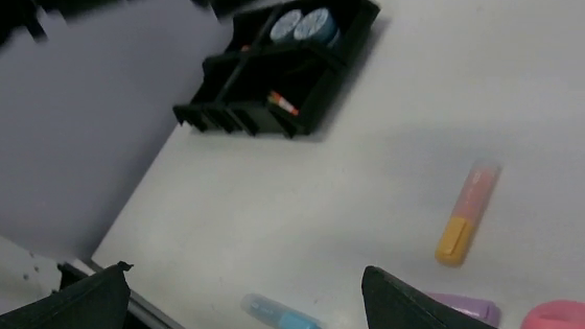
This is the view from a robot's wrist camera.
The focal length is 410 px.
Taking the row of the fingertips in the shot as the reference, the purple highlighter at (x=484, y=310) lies below it.
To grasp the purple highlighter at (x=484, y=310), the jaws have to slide right.
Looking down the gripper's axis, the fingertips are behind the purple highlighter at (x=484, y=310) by 8.4 cm.
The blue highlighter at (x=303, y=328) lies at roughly 43.5 cm from the camera.
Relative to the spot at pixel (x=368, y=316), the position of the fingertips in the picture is higher.
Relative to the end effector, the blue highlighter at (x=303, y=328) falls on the right.
